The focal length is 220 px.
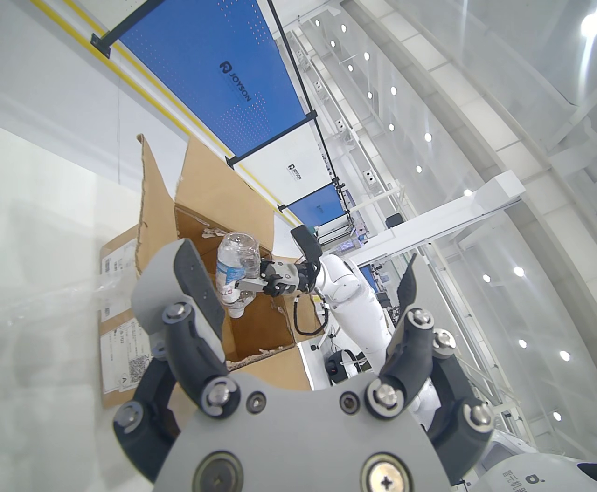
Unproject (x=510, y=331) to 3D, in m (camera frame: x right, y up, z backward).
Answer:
(6.329, -2.628, -6.417)

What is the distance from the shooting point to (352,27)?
756.1 centimetres

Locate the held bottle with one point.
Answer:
[235, 265]

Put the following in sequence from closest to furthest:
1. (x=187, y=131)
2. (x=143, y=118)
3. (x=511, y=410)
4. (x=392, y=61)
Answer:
(x=143, y=118) → (x=187, y=131) → (x=511, y=410) → (x=392, y=61)

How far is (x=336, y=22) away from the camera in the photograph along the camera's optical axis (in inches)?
306.46

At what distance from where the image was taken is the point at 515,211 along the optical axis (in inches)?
226.01

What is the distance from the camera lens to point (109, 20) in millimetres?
1266

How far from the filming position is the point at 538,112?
4758mm

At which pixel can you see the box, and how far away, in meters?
[205,186], 0.376 meters

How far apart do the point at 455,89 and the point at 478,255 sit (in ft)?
16.865

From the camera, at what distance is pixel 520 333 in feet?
20.192

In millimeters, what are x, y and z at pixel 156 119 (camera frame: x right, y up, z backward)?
(-1130, 963, -1635)

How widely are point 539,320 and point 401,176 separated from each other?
228.79 inches

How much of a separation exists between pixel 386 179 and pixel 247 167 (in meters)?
6.344

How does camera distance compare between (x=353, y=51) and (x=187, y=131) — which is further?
(x=353, y=51)

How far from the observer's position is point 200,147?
14.65 inches

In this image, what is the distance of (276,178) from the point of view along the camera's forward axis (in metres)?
3.175

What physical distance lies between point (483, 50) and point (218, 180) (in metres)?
8.602

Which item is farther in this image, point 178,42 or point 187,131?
point 187,131
